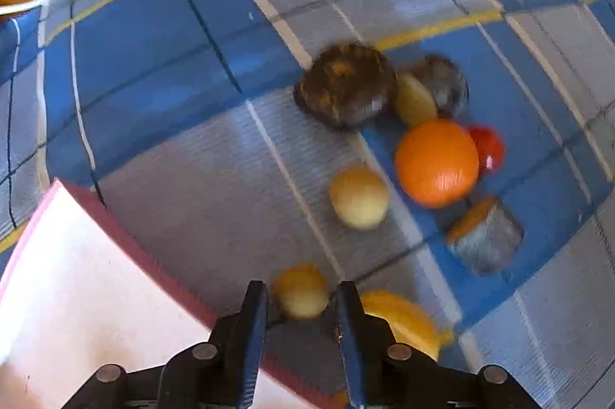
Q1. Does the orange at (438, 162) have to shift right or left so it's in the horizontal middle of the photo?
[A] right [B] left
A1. B

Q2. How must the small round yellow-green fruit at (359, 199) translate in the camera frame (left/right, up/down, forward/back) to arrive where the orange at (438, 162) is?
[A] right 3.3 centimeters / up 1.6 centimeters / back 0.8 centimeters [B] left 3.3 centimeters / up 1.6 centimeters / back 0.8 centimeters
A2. A

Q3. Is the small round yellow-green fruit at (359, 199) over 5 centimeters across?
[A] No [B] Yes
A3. A

